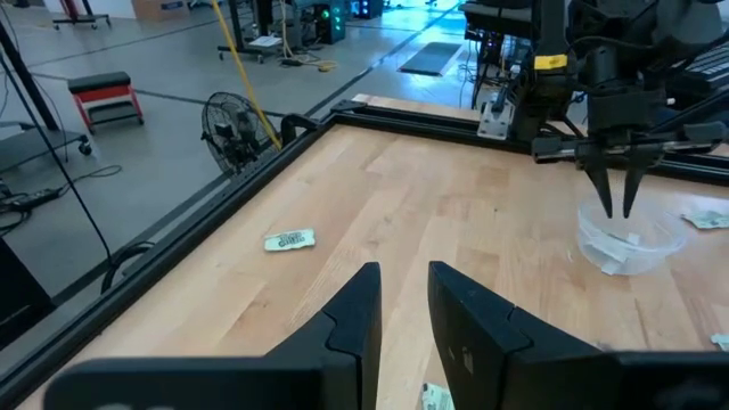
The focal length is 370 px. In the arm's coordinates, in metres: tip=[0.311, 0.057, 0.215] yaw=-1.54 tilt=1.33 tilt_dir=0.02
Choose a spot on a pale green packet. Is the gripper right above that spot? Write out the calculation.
Pale green packet: pixel (292, 239)
Where the gripper would land: below the image
Error right in the image ≈ -0.099 m
Error up in the image ≈ 0.278 m
Image right, in the arm's axes = (cos(yaw), sin(yaw)) = (cos(-1.54), sin(-1.54)) = (0.031, -1.000)
Image up, in the arm's axes = (-sin(yaw), cos(yaw)) = (1.000, 0.031)
Move = error right * image right + error up * image up = -0.099 * (0.031, -1.000) + 0.278 * (1.000, 0.031) = (0.275, 0.108) m
Goal = tip + move = (0.311, 0.057) + (0.275, 0.108) = (0.586, 0.165) m
Length of the move = sqrt(0.275^2 + 0.108^2) = 0.295 m
Lined up (within 0.02 m)? 0.295 >= 0.02, so no
